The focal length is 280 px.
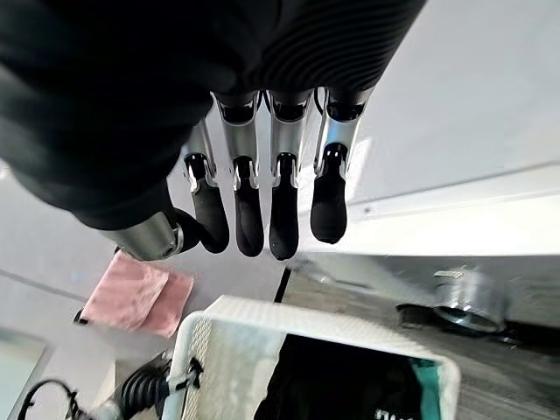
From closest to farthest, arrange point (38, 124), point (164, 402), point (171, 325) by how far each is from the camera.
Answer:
point (38, 124) < point (164, 402) < point (171, 325)

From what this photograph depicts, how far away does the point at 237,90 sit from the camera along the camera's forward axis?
3.02 inches

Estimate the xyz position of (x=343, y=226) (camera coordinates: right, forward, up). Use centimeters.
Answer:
(3.8, 13.5, -0.1)

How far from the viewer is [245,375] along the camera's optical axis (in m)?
0.436

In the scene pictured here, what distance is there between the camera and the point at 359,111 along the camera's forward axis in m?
0.114

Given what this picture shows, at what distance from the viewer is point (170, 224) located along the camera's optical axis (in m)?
0.081

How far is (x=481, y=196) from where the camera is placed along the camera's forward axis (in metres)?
0.224

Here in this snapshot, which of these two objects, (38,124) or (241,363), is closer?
(38,124)

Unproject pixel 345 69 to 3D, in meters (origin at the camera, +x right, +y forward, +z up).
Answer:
(0.021, 0.075, 0.042)

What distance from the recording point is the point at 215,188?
14.1 centimetres

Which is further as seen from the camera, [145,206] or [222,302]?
[222,302]

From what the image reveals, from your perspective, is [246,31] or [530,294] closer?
[246,31]

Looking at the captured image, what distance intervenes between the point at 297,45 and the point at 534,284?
0.889ft

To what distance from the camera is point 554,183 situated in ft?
0.605

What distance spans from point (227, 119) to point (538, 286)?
0.885ft

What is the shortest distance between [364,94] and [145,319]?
4.438 ft

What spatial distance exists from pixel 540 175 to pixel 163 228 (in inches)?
9.88

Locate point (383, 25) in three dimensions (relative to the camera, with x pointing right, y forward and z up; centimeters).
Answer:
(2.6, 6.2, 4.4)

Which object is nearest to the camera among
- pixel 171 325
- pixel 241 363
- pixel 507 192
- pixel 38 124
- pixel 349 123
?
pixel 38 124

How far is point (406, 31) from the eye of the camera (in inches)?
2.68

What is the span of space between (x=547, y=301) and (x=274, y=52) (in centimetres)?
30.7

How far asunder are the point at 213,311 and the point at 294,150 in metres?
0.258

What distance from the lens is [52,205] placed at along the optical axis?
0.211ft
